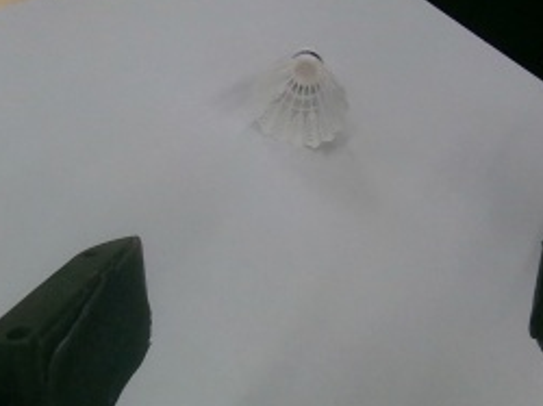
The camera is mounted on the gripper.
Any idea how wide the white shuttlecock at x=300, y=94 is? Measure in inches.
2.4
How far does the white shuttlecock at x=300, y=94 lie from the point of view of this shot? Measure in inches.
13.8
